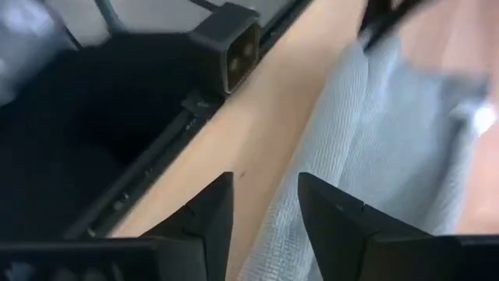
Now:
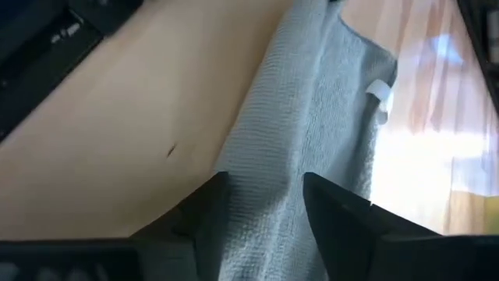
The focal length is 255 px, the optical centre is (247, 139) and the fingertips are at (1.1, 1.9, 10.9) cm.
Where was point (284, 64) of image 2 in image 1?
[321, 118]
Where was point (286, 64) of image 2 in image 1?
[323, 117]
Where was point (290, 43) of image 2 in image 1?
[327, 102]
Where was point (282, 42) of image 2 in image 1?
[321, 102]
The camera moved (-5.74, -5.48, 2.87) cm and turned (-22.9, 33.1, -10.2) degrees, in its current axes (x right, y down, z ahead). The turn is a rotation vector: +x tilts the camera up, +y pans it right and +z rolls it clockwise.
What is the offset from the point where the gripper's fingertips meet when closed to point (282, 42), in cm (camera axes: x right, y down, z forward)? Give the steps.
Match in image 1: (321, 102)
Lens distortion: small
Corrected for the turn = (321, 102) rotated by (22.9, -33.1, 10.2) degrees = (185, -15)
Shift in x = 185 − 282 = -97 px
Pixels from centre = 185 − 247 = -62 px
Depth = (focal length × move right − pixels from centre × move ahead) ÷ shift = (255 × (-5.74) − (-62) × 2.87) ÷ (-97) = (-1463.7 − (-177.94)) ÷ (-97) = -1285.76 ÷ (-97) = 13.3 cm
Right of the camera = (x − centre x) × depth ÷ focal length = (282 − 247) × 13.3 ÷ 255 = 1.8 cm
Down from the camera = (y − centre y) × depth ÷ focal length = (42 − 139) × 13.3 ÷ 255 = -5.1 cm
Offset = (right, down, depth) − fingertips = (1.8, -5.1, 13.3) − (1.1, 1.9, 10.9) = (0.7, -7.0, 2.4) cm
Would closing now pinch that exact spot? no
